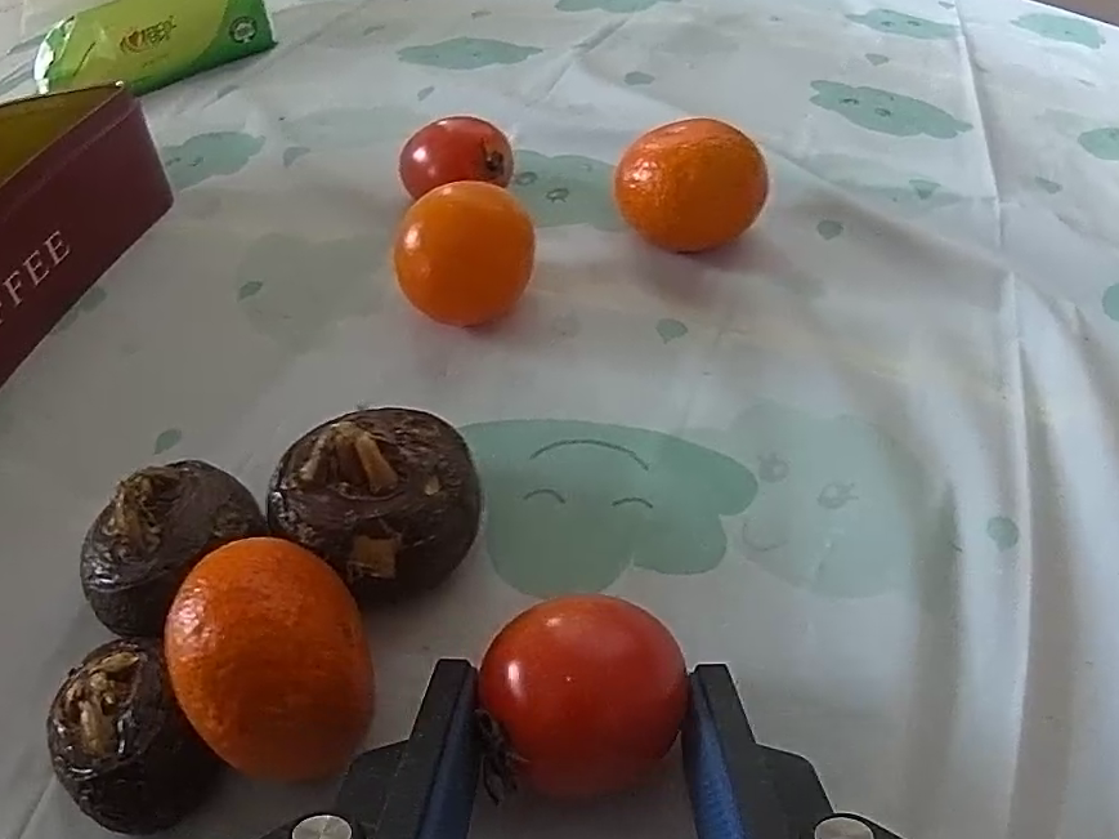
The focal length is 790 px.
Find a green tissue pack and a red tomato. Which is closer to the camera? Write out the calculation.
Green tissue pack: at (148, 9), depth ≈ 31.9 cm
Red tomato: at (585, 684), depth ≈ 10.5 cm
Comparison: 10.5 < 31.9
Closer to the camera: red tomato
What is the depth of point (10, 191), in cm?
18.4
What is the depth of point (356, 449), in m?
0.135
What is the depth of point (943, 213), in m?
0.221
